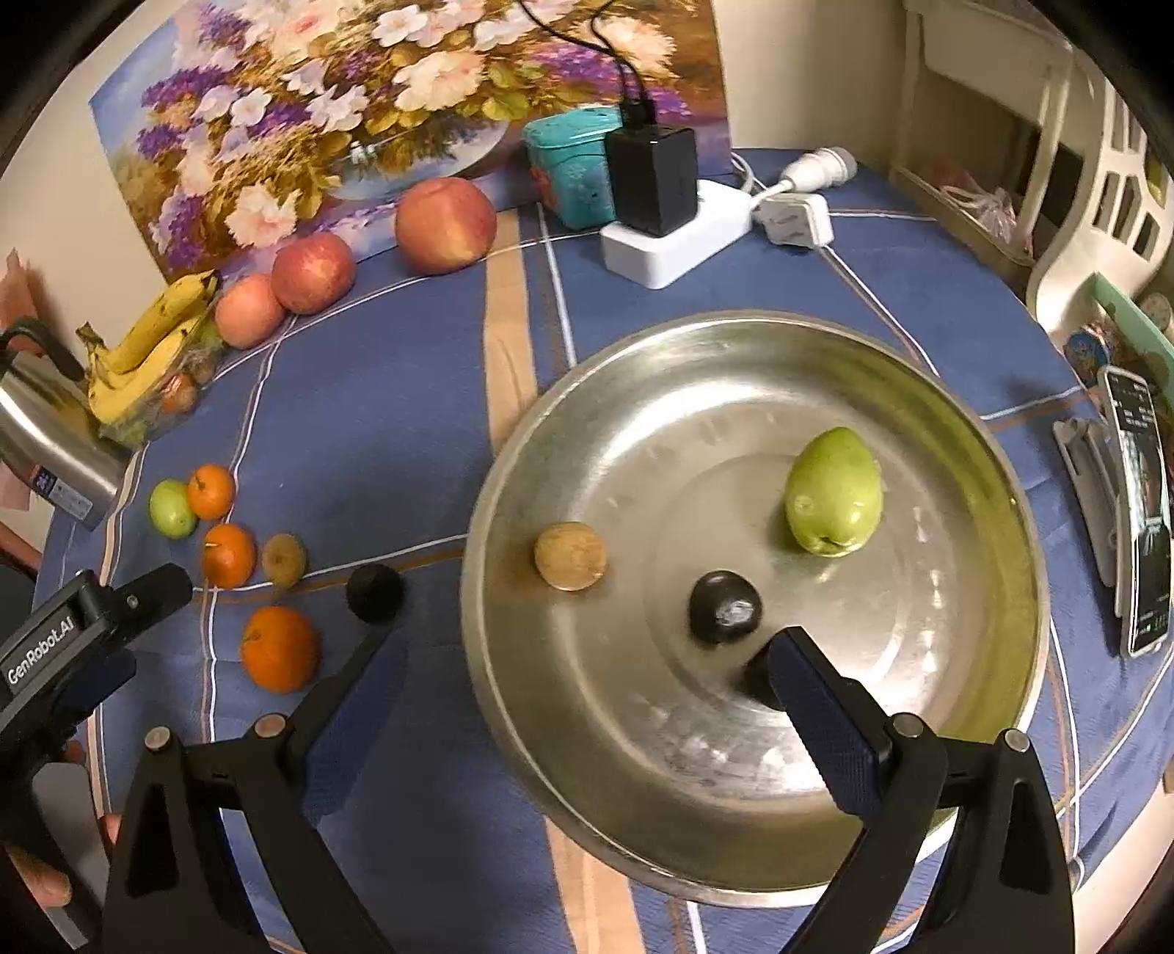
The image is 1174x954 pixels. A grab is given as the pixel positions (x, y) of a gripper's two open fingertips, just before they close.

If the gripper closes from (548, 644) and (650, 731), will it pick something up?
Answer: No

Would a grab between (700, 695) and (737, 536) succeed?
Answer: Yes

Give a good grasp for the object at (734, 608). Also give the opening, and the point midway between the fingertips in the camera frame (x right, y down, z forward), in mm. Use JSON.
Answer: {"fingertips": [[668, 576], [776, 648]], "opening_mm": 50, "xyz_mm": [51, 40, 158]}

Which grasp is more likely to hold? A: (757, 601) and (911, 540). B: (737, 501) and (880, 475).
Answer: B

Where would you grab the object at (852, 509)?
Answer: [[804, 420], [847, 608]]

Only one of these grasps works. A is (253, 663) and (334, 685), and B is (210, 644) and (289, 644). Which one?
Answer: A

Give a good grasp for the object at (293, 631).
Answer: [[283, 718], [305, 594]]

